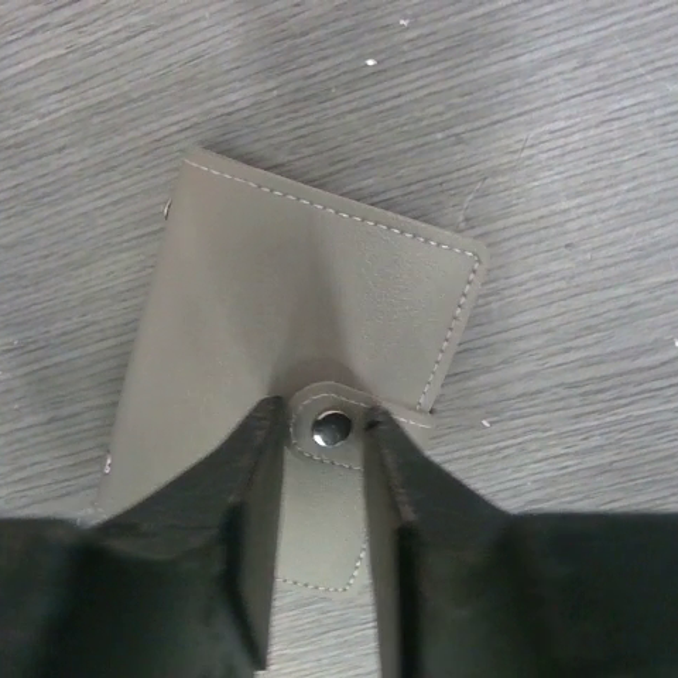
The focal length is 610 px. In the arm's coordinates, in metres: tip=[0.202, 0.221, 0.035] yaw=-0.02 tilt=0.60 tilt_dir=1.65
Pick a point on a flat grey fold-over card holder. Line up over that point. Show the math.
Flat grey fold-over card holder: pixel (310, 305)
Where the gripper would land: (323, 420)
Offset right in the picture: about -0.004 m
Offset up in the picture: about 0.028 m
Picture right, in the arm's axes = (cos(yaw), sin(yaw)) = (cos(-0.02), sin(-0.02)) = (1.000, -0.020)
Picture up, in the arm's axes = (-sin(yaw), cos(yaw)) = (0.020, 1.000)
Move = offset right * picture right + offset up * picture up = -0.004 * (1.000, -0.020) + 0.028 * (0.020, 1.000) = (-0.003, 0.028) m
New position = tip + move = (0.202, 0.221) + (-0.003, 0.028) = (0.199, 0.249) m
Distance to move = sqrt((-0.003)^2 + 0.028^2) = 0.028 m
Already lined up (within 0.02 m)? 0.028 >= 0.02, so no
